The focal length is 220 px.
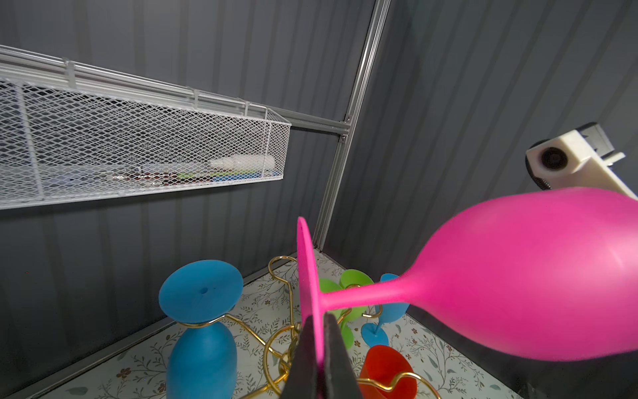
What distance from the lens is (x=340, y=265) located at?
33.00 inches

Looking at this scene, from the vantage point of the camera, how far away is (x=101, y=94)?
0.28m

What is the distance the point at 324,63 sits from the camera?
60.8 centimetres

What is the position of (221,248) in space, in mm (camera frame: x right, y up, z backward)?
(-255, -120, -585)

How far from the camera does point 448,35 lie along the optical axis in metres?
0.59

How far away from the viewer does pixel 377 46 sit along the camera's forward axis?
0.71m

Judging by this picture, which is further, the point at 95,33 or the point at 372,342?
the point at 372,342

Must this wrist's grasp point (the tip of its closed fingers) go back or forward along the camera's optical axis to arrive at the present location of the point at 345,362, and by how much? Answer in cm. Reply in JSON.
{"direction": "back", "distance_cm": 2.8}

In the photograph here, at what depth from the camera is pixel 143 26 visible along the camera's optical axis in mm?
313

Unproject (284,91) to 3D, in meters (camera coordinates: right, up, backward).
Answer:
(-0.084, 0.245, -0.541)

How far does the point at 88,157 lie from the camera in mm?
269

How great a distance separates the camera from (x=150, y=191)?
28.2 centimetres

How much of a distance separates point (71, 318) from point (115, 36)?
0.43 metres

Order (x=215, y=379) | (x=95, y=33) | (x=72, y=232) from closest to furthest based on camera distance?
1. (x=215, y=379)
2. (x=95, y=33)
3. (x=72, y=232)

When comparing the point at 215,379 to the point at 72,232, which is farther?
the point at 72,232

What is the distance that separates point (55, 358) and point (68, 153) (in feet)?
1.25

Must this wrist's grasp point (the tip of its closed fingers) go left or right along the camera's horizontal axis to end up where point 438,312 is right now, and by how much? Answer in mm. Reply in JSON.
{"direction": "right", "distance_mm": 57}

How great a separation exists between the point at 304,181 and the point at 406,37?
1.655 ft

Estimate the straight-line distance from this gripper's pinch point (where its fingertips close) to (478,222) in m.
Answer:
0.09

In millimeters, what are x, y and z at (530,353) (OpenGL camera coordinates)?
(90, -61, -95)

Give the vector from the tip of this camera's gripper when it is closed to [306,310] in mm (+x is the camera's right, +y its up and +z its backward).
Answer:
(-6, 3, -6)

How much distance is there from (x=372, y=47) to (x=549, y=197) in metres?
0.76

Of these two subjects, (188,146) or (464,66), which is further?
(464,66)

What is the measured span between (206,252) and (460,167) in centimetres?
70.3

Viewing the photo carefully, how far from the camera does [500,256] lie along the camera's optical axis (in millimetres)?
94

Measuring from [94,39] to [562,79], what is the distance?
0.84 meters

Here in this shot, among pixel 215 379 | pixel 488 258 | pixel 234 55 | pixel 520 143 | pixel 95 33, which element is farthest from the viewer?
pixel 520 143
